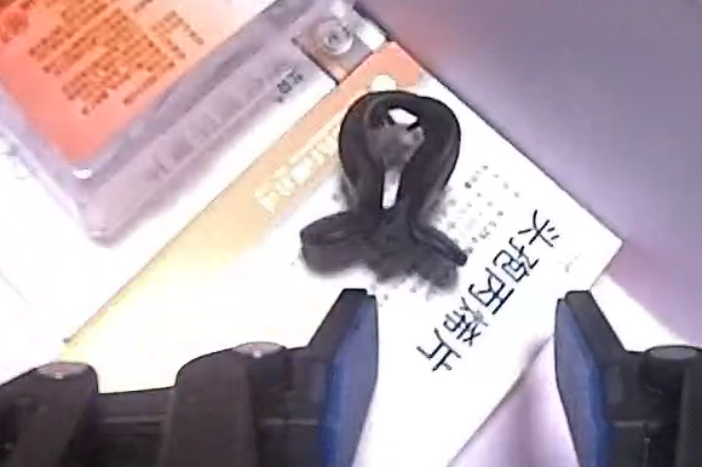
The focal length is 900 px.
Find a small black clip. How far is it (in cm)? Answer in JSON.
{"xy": [385, 235], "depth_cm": 18.2}
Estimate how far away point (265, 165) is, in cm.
18.9
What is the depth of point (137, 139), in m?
0.159
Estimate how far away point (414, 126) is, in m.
0.190
